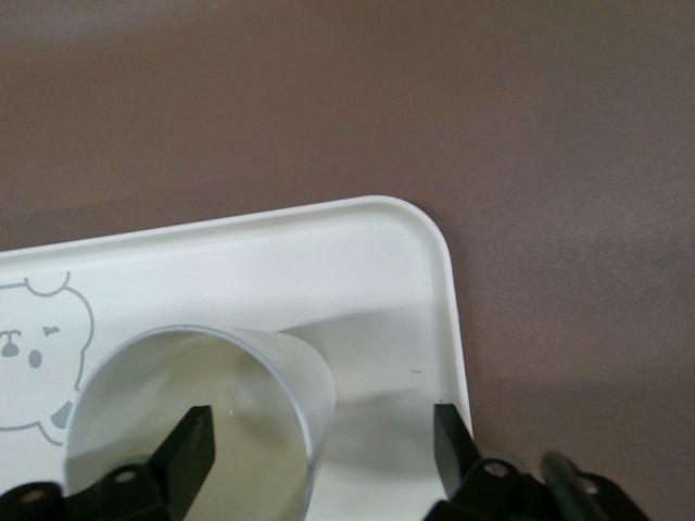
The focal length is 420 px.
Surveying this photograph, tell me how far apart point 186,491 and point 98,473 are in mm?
30

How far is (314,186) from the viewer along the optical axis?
0.204 meters

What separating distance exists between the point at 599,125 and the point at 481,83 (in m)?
0.055

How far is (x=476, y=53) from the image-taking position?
196 millimetres

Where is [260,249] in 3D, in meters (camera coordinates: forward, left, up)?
(0.205, 0.044, 0.006)

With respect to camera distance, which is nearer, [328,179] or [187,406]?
[187,406]

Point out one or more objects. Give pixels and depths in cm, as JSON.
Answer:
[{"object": "cream tray", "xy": [369, 261], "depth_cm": 19.5}, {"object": "white cup", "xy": [250, 418], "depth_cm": 20.0}, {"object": "grey bear drawing", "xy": [38, 347], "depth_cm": 22.3}]

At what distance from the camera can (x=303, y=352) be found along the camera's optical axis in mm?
172

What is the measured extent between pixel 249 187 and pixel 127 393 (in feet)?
0.363

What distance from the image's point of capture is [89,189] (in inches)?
8.89

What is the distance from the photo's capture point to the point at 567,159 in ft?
0.610

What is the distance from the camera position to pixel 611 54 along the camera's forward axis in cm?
18.6

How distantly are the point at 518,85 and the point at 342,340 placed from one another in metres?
0.143

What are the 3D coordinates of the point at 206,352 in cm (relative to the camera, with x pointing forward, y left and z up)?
(18.4, 6.3, -4.0)

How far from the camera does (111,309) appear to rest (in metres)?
0.217

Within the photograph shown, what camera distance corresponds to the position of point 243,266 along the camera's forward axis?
8.10 inches

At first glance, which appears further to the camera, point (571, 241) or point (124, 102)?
point (124, 102)
